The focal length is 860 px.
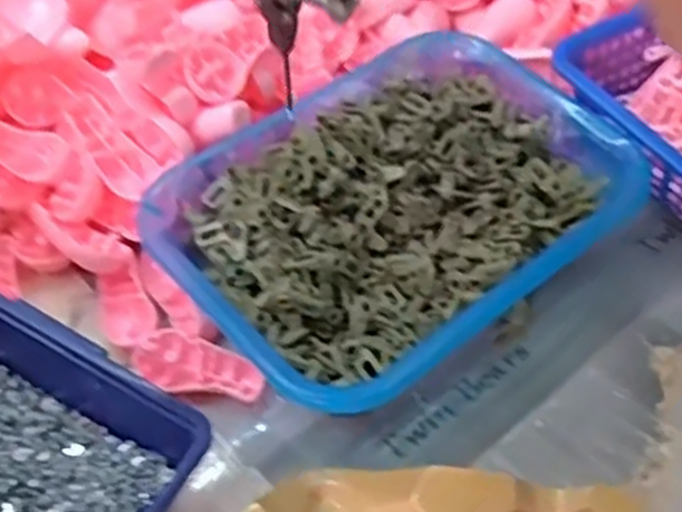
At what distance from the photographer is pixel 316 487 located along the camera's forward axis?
397mm

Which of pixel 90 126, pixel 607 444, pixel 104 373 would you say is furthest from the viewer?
pixel 90 126

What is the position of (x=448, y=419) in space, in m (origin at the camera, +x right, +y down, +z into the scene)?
(0.057, 0.088, 0.450)

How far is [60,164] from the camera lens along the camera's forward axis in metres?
0.494

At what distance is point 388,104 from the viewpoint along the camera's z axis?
1.678ft

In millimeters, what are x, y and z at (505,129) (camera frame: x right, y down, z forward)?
(96, -73, 512)

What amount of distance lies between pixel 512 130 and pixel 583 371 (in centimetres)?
14.6

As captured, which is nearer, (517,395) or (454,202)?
(517,395)

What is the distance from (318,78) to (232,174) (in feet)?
0.336

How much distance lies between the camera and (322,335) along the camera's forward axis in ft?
1.469

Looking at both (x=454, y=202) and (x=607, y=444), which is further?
(x=454, y=202)

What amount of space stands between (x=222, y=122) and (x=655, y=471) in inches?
11.77

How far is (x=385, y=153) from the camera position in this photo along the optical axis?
50.5cm

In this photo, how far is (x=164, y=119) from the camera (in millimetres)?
484

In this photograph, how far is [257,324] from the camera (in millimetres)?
435

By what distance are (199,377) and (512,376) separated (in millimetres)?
171

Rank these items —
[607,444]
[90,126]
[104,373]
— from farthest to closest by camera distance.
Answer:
[90,126] > [607,444] > [104,373]

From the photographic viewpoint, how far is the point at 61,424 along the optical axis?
421 mm

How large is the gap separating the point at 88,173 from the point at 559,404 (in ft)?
0.947

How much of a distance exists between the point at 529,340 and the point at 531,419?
50 mm

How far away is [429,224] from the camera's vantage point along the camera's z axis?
499mm

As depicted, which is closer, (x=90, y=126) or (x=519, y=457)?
(x=519, y=457)

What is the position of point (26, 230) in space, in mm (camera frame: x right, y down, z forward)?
(-182, -13, 503)
